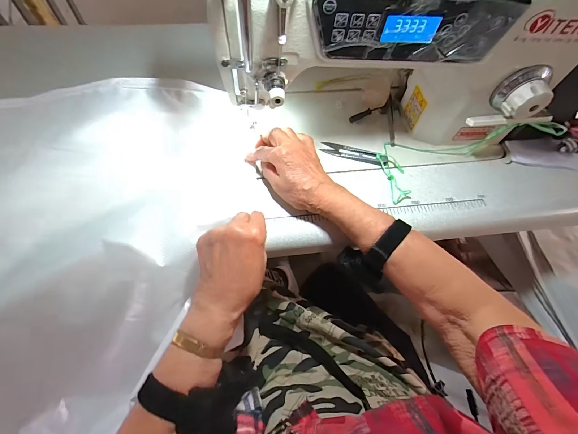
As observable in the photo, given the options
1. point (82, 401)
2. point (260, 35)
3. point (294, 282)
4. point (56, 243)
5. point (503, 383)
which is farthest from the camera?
point (294, 282)

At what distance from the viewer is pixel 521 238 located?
1.709 ft

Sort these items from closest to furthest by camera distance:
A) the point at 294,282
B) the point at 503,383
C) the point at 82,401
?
the point at 503,383 < the point at 82,401 < the point at 294,282

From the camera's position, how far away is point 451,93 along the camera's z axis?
1.175ft

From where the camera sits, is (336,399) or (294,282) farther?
(294,282)

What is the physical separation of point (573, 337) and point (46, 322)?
2.443 feet

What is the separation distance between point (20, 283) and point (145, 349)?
0.145m

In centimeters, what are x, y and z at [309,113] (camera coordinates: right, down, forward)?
(3.4, -16.9, 46.2)

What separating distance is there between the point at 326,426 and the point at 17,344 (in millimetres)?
333

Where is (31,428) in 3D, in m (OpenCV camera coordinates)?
(-0.312, 0.257, 0.342)

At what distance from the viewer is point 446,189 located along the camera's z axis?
15.76 inches

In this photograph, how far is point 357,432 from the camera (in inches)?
9.34

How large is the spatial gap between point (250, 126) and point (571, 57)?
0.405 metres

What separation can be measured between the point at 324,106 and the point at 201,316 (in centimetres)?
37.2

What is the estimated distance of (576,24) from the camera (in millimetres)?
286

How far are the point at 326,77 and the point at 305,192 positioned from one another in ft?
0.880

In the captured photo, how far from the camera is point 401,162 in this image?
0.419m

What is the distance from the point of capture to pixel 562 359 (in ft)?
0.685

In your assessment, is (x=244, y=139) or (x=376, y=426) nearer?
(x=376, y=426)

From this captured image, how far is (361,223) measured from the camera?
32.2 centimetres

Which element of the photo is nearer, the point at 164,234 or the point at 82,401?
the point at 164,234

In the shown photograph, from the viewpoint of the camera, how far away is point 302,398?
0.336m

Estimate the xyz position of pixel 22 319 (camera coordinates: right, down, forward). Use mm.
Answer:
(-277, 106, 292)
